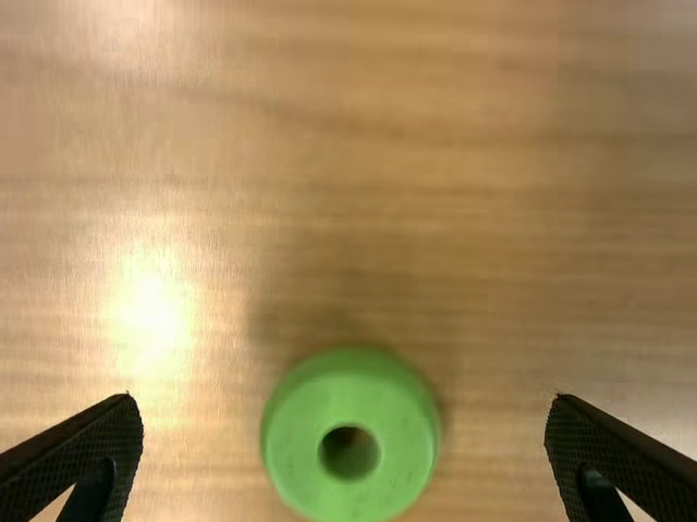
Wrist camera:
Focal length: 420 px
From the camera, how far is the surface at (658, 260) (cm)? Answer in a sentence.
Relative to the camera, the surface at (658, 260) sits at a depth of 12.7cm.
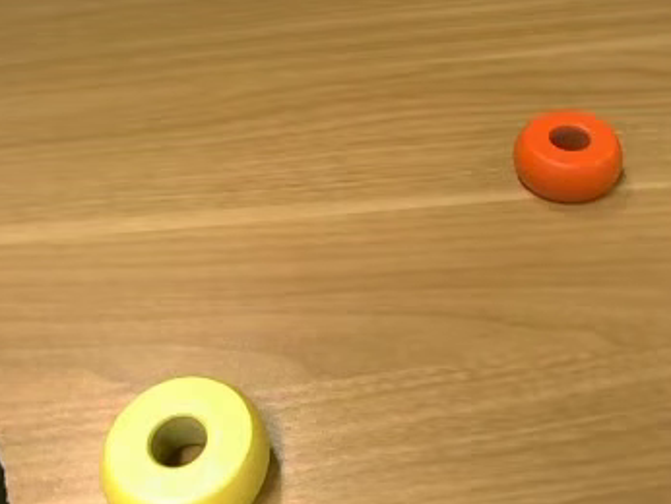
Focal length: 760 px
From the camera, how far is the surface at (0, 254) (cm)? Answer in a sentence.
Relative to the camera, the surface at (0, 254) sits at a depth of 30.9cm.
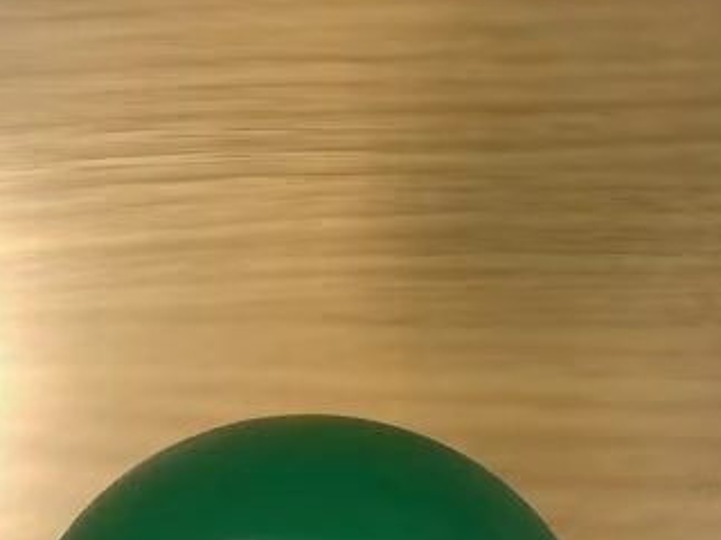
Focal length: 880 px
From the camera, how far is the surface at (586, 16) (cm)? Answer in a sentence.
Relative to the camera, the surface at (586, 16) sits at a depth of 17.5cm.
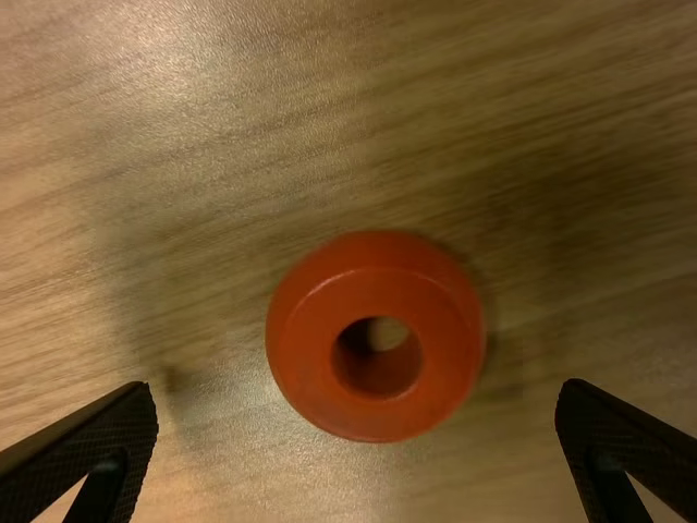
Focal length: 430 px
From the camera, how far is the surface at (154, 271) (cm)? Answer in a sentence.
Relative to the camera, the surface at (154, 271) sits at a depth of 9.3cm.
